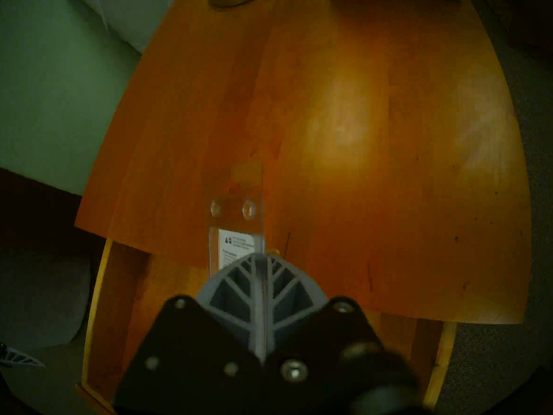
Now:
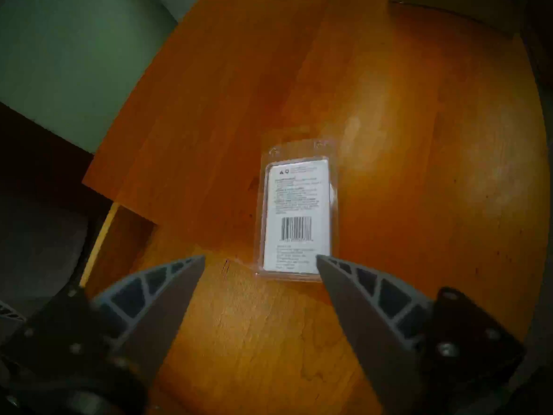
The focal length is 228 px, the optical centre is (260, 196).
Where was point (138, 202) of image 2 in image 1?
[128, 235]
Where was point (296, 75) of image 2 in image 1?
[254, 88]
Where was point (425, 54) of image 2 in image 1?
[372, 42]
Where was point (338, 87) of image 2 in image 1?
[293, 91]
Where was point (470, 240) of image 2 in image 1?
[444, 211]
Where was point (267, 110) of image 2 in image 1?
[232, 126]
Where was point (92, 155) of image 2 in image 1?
[80, 197]
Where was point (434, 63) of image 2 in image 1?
[382, 49]
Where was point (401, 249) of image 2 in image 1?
[376, 232]
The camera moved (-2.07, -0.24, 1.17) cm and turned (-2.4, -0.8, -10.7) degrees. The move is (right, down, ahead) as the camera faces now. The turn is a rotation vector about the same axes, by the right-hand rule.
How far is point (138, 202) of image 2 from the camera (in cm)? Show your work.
Match in image 1: (128, 235)
Lens distortion: too large to triangulate
Estimated depth ≈ 27.3 cm
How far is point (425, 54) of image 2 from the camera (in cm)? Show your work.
Match in image 1: (372, 42)
Lens distortion: too large to triangulate
Estimated depth ≈ 22.4 cm
